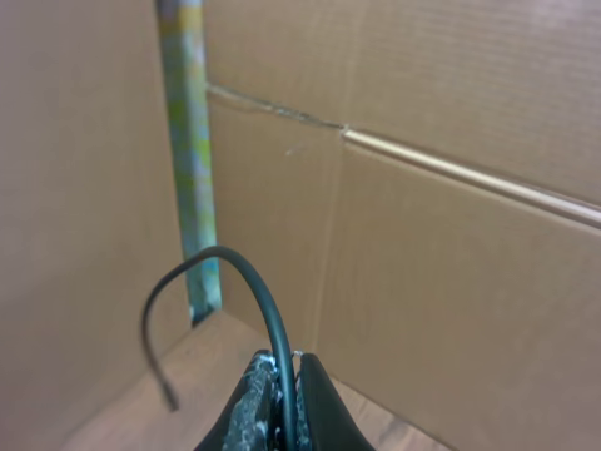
1. How far is the spot at (363, 127) from me, looking through this camera?
424 millimeters
2. Does the camera see the spot at (119, 297) at a greater distance than the spot at (351, 139)? True or false?
true
3. The spot at (559, 427) or the spot at (406, 70): which one is farther away from the camera?
the spot at (559, 427)
4. From the camera, how far is the spot at (361, 82)?
400 millimeters
5. What distance separates the spot at (442, 308) from the camera?
489 millimeters
